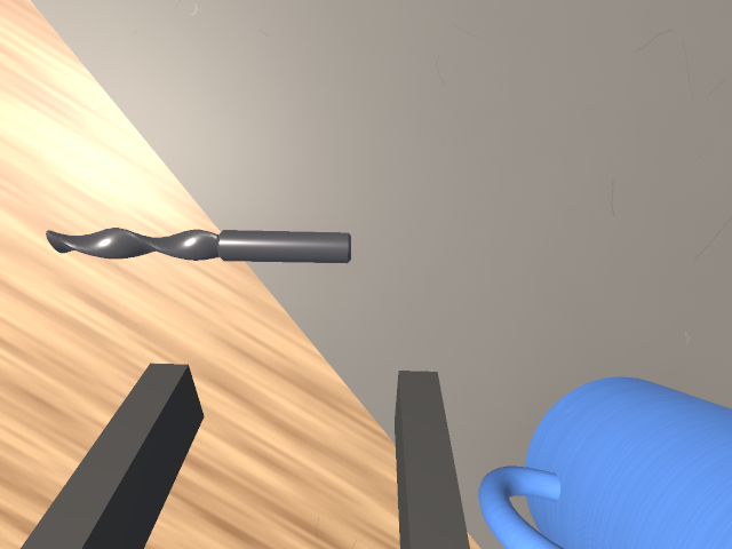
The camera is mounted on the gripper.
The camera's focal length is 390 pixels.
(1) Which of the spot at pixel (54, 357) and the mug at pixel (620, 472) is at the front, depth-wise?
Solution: the mug at pixel (620, 472)
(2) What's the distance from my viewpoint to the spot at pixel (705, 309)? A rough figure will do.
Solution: ~7 in
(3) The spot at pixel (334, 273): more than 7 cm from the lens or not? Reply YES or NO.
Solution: YES
